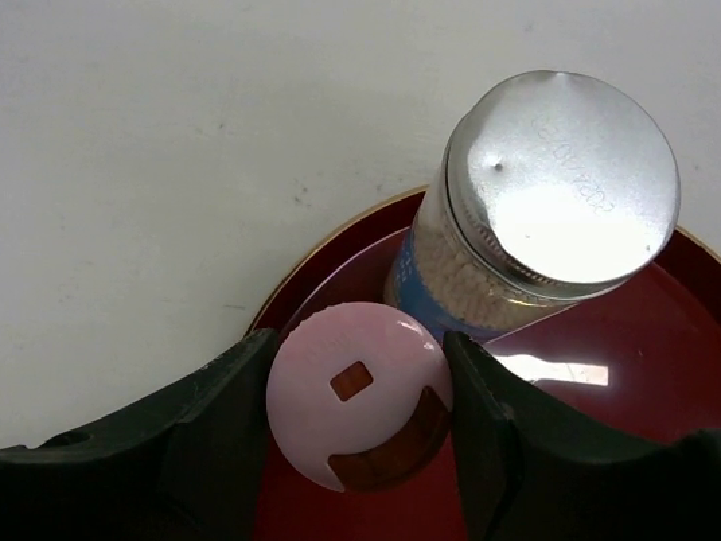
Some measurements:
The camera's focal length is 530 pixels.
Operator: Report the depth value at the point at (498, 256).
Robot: About 12.5 centimetres
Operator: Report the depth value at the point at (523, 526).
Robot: About 6.8 centimetres
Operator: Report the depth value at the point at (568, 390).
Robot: About 26.6 centimetres
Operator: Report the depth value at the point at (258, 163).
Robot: About 28.7 centimetres
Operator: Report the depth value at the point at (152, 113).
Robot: About 28.9 centimetres
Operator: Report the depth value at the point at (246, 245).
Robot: About 27.5 centimetres
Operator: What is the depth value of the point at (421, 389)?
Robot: About 12.7 centimetres
